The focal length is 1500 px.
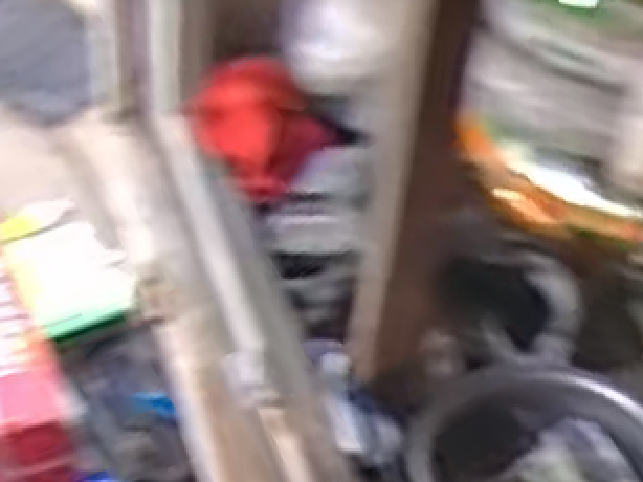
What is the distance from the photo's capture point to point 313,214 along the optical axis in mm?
1274

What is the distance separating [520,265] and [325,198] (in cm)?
18.0

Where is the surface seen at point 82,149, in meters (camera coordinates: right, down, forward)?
(-0.365, -0.139, 2.300)

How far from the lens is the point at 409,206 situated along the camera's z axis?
1.027m

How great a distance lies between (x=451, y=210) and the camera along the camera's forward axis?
3.902 feet

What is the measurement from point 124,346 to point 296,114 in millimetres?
605

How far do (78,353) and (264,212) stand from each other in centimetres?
61.3

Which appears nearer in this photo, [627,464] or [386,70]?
[627,464]

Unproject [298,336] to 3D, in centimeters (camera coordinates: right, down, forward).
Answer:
(-1.8, 7.7, 120.4)

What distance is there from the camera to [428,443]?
110.7 cm

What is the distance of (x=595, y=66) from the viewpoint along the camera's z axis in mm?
1216

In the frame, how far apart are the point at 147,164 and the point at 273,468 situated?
15.54 inches

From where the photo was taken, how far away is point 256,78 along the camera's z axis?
4.316ft

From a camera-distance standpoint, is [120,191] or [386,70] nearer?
[386,70]

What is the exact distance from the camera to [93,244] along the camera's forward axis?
210.6 cm

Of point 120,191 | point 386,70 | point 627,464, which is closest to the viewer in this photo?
point 627,464

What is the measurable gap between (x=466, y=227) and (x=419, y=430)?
0.178m

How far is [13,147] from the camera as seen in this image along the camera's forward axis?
7.740 feet

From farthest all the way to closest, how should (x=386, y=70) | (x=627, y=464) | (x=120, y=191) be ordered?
(x=120, y=191), (x=386, y=70), (x=627, y=464)

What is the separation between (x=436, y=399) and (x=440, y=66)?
264mm

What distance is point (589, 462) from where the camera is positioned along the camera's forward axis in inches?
43.32

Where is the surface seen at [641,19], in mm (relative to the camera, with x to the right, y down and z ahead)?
(253, -174, 1190)
